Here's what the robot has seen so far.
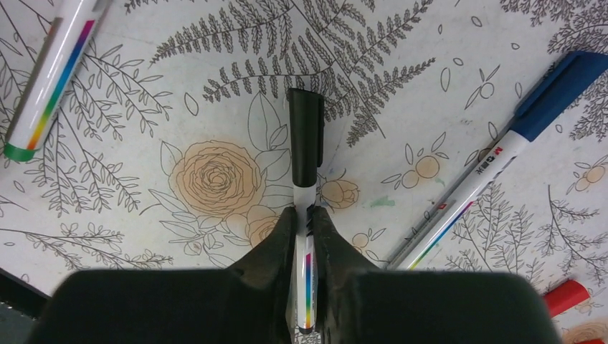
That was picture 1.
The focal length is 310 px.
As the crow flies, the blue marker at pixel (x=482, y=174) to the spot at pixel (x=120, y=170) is 16.4 centimetres.
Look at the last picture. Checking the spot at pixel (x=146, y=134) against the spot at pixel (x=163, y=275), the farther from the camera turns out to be the spot at pixel (x=146, y=134).
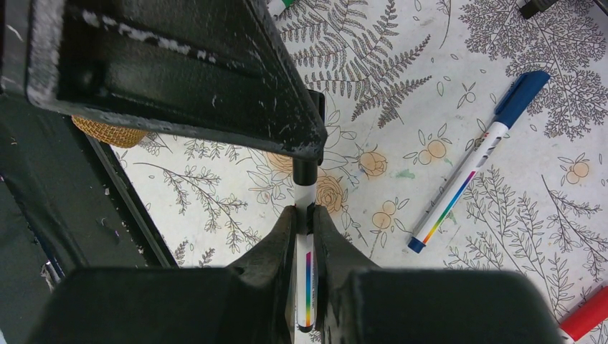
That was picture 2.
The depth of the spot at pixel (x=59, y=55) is 7.1 centimetres.
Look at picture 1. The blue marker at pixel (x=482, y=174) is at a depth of 14.4 centimetres.
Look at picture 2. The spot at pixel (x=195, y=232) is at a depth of 21.9 centimetres.
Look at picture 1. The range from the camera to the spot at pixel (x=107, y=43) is 11.1 centimetres.
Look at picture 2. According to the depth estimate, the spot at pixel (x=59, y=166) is 22.5 centimetres from the camera.
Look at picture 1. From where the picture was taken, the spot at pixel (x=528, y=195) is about 16.4 centimetres away.
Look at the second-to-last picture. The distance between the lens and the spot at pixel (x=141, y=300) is 3.1 centimetres.
